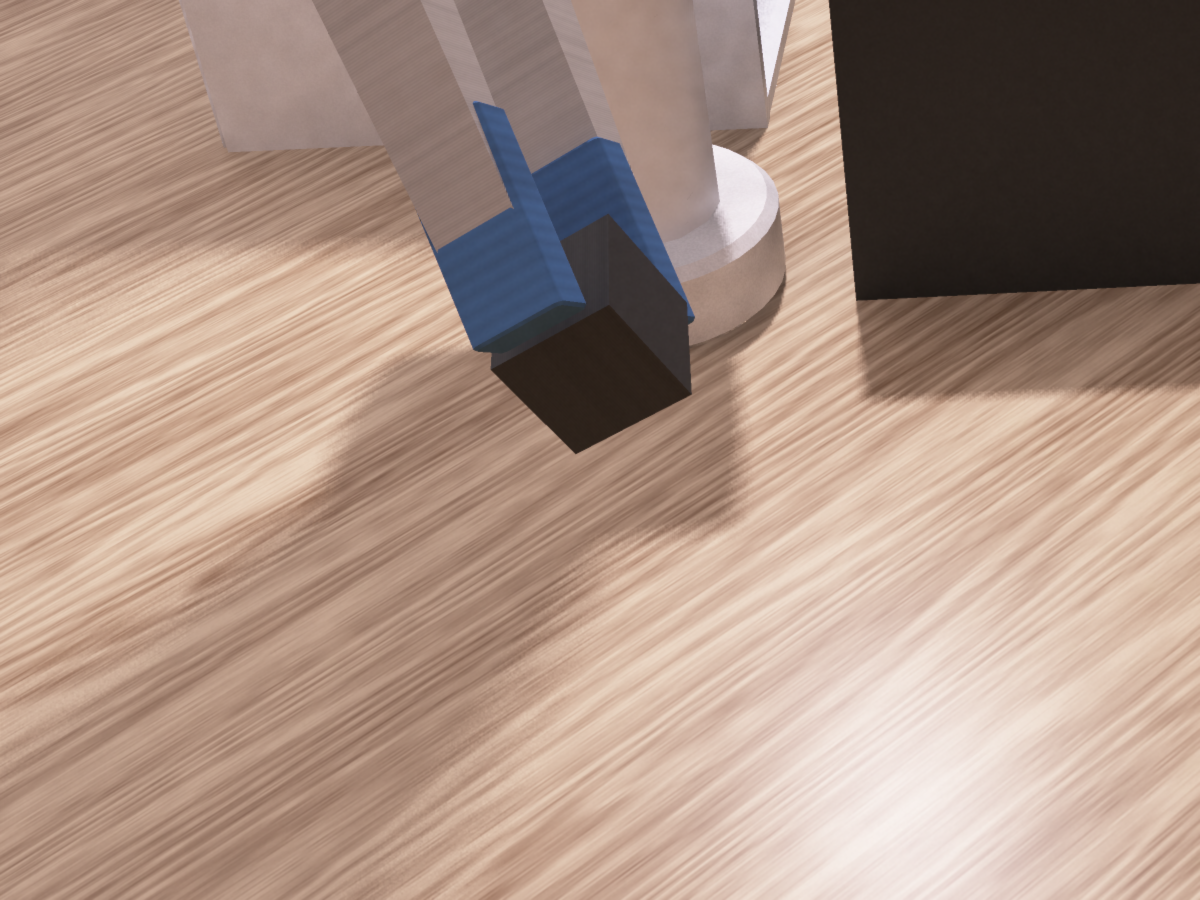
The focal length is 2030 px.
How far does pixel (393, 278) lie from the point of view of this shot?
About 31.4 inches.
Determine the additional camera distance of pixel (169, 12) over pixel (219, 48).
About 6.4 inches.
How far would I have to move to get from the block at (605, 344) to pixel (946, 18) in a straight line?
About 15.4 inches.
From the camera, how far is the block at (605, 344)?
About 12.2 inches.
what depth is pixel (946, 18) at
About 26.1 inches.
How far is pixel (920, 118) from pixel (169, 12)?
About 19.2 inches.
